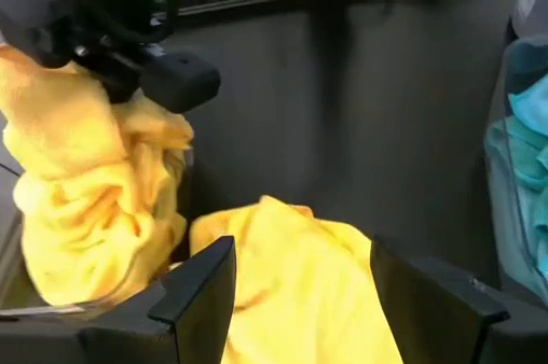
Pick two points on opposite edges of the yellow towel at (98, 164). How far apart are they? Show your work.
True size ≈ 15.9 cm
Opposite edges: (17, 183), (187, 144)
Size in the image = √((187 - 17)² + (183 - 144)²) = 174 px
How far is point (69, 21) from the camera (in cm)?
21.9
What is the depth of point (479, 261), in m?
0.316
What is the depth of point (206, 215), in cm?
38.5
